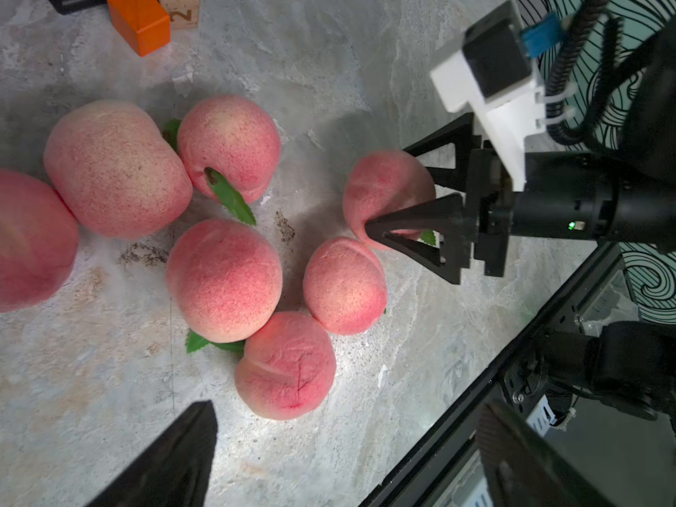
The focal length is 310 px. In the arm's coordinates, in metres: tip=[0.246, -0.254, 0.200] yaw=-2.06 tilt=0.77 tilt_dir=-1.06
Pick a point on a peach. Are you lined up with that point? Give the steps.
Peach: at (287, 365)
Where the gripper would land, going straight down: (249, 342)
Error right in the image ≈ 0.020 m
Error up in the image ≈ -0.013 m
Image right, in the arm's axes = (cos(yaw), sin(yaw)) = (cos(-2.06), sin(-2.06)) = (-0.470, -0.883)
Image up, in the arm's axes = (-sin(yaw), cos(yaw)) = (0.883, -0.470)
Move = error right × image right + error up × image up = 0.020 × (-0.470, -0.883) + (-0.013) × (0.883, -0.470) = (-0.021, -0.012) m
New position = tip + move = (0.246, -0.254) + (-0.021, -0.012) = (0.225, -0.266) m
Length of the move = √((-0.021)² + (-0.012)²) = 0.024 m
Lined up (within 0.02 m)? 0.024 ≥ 0.02, so no
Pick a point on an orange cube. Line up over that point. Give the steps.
Orange cube: at (139, 15)
Where the gripper would land, going straight down: (249, 342)
Error right in the image ≈ -0.088 m
Error up in the image ≈ 0.225 m
Image right, in the arm's axes = (cos(yaw), sin(yaw)) = (cos(-2.06), sin(-2.06)) = (-0.470, -0.883)
Image up, in the arm's axes = (-sin(yaw), cos(yaw)) = (0.883, -0.470)
Move = error right × image right + error up × image up = -0.088 × (-0.470, -0.883) + 0.225 × (0.883, -0.470) = (0.240, -0.028) m
New position = tip + move = (0.246, -0.254) + (0.240, -0.028) = (0.486, -0.282) m
Length of the move = √(0.240² + (-0.028)²) = 0.242 m
Lined up already (within 0.02 m)? 0.242 ≥ 0.02, so no
